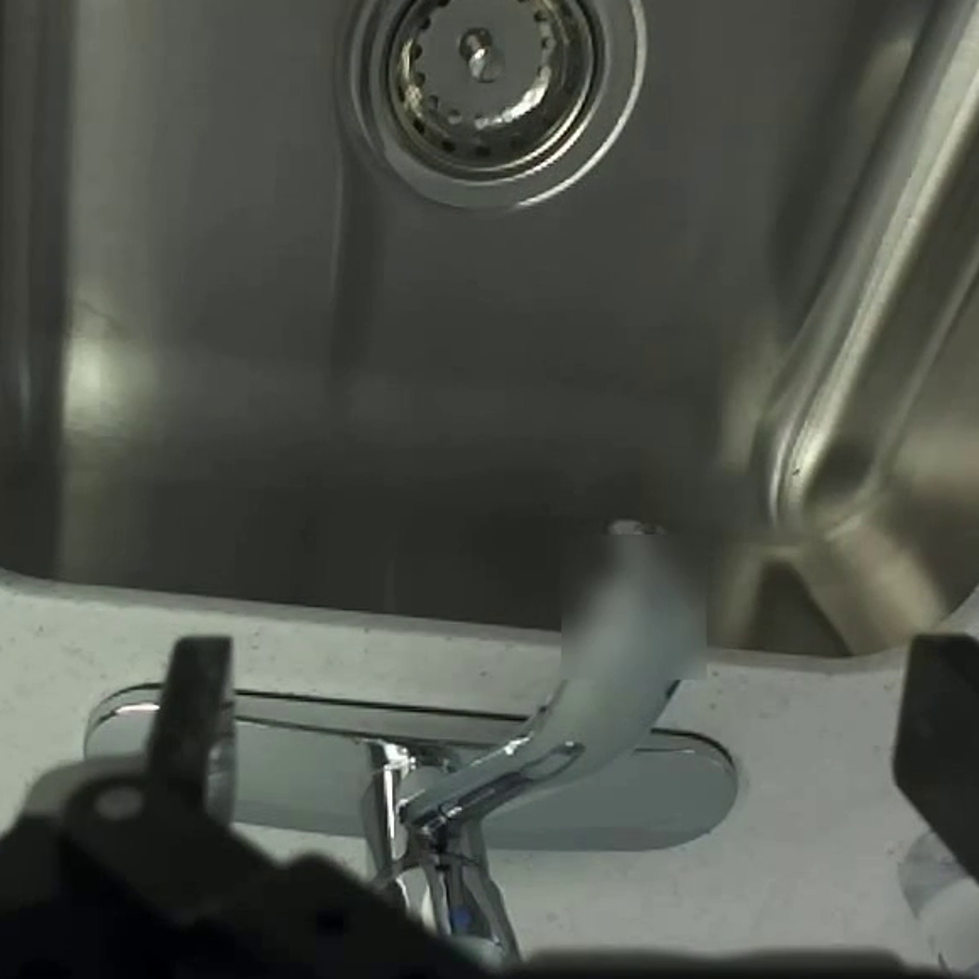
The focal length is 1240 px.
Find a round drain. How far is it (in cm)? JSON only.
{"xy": [499, 39], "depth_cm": 49.3}
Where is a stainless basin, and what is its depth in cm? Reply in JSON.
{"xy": [486, 230], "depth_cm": 53.1}
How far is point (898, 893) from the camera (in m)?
0.553
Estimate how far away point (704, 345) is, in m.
0.565
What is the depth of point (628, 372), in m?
0.569
